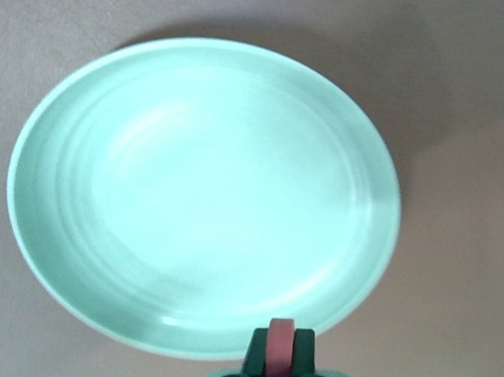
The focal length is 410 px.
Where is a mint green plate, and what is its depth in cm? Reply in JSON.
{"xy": [203, 190], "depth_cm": 23.0}
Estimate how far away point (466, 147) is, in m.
0.243
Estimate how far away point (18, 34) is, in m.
0.183
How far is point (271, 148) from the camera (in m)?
0.221
